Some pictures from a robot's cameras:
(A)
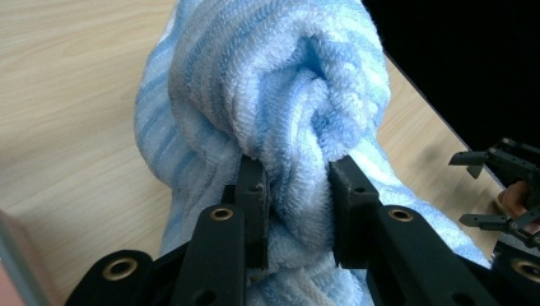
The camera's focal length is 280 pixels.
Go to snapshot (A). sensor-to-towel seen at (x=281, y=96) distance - 8.7 cm.
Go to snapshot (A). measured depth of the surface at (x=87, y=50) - 28.7 cm.
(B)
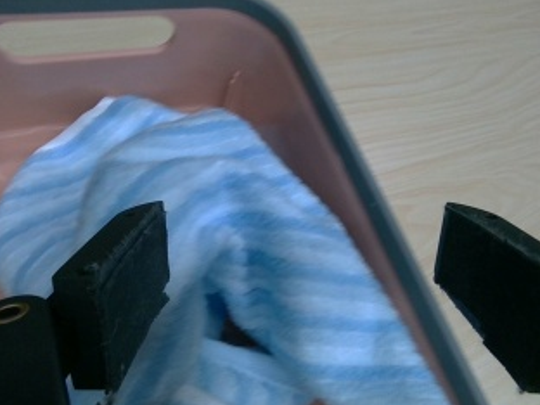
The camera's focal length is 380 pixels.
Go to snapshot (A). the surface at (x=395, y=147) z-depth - 40.0 cm.
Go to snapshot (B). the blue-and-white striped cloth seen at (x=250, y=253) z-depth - 16.1 cm.
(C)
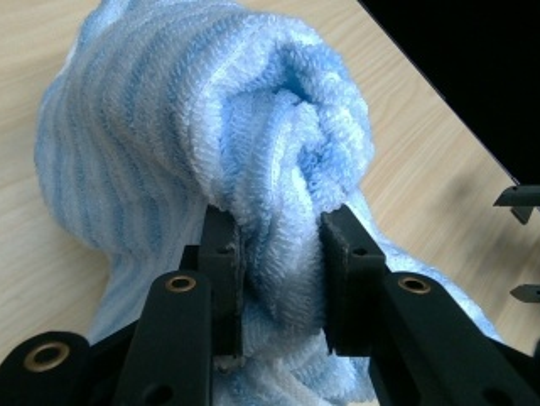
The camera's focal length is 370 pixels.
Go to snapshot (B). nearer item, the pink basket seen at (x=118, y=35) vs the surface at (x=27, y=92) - The surface at (x=27, y=92).
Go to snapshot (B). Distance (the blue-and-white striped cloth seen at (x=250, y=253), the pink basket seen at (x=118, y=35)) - 21.3 cm.
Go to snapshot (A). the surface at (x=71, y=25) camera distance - 29.1 cm.
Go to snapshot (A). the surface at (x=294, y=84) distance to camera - 8.7 cm.
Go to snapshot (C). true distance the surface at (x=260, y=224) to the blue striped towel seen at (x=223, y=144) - 2.1 cm.
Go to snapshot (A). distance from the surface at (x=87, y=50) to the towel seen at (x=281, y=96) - 29.3 cm.
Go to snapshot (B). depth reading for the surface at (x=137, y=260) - 7.9 cm.
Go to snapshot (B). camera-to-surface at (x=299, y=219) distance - 15.9 cm.
